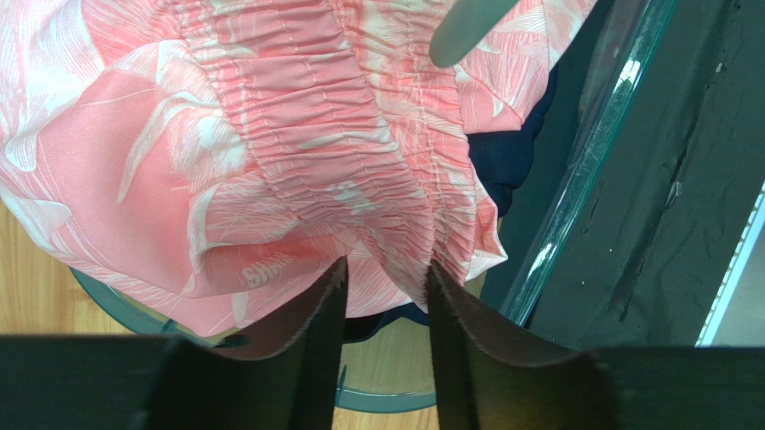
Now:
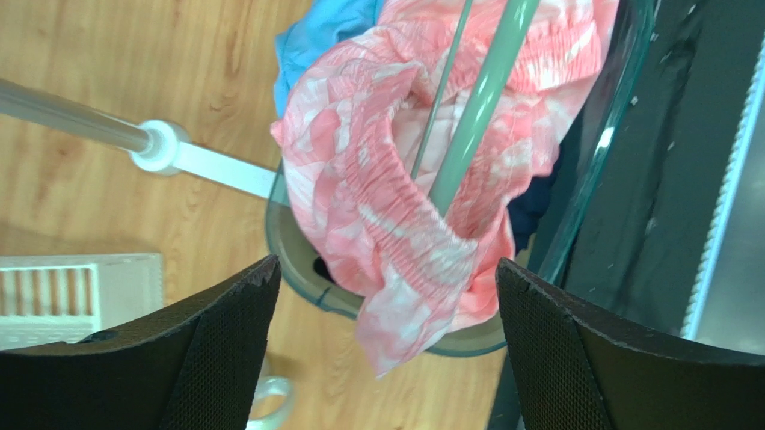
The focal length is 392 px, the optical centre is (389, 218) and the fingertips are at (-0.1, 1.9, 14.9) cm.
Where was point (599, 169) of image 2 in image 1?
[624, 112]
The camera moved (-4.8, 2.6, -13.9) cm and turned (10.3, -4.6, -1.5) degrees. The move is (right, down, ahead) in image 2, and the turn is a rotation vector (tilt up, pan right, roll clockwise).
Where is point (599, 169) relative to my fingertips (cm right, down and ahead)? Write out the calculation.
Match in image 1: (624, 112)
Lens distortion: small
Corrected for the turn = (624, 112) rotated by (-10.3, 4.6, 1.5) degrees = (663, 188)
Parallax in x = 663 - 599 = 64 px
Pixels from centre = 663 - 389 = 274 px
Depth = (focal length * move right - pixels from centre * move ahead) / parallax = (392 * (-4.8) - 274 * (-13.9)) / 64 = (-1881.6 - (-3808.6)) / 64 = 1927 / 64 = 30.1 cm
Right of the camera: about 16.3 cm
Down from the camera: about -3.8 cm
From the fingertips = (right, down, depth) - fingertips = (16.3, -3.8, 30.1) - (-0.1, 1.9, 14.9) = (16.4, -5.7, 15.2) cm
Between the fingers? no
